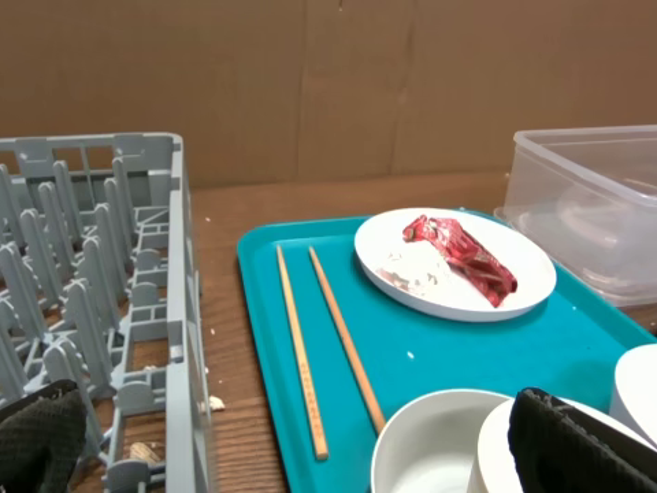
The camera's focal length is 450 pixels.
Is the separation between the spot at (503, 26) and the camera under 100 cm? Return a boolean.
True
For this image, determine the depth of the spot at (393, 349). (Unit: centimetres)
It's roughly 34.8 cm from the lens.
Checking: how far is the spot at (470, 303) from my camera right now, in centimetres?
Close to 39.6 cm.
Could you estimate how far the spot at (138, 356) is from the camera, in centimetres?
It's 32.4 cm away.
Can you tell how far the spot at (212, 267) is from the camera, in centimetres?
I'd estimate 43.5 cm.
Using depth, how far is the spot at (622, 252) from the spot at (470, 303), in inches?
Around 5.7 in, point to point.
